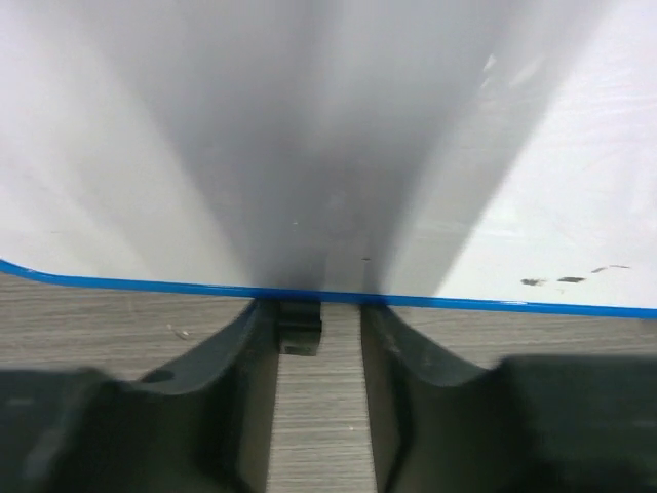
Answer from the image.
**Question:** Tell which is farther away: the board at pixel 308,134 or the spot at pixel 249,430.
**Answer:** the board at pixel 308,134

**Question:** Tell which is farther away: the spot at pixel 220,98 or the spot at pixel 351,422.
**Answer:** the spot at pixel 351,422

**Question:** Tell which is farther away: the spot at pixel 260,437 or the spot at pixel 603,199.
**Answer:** the spot at pixel 603,199

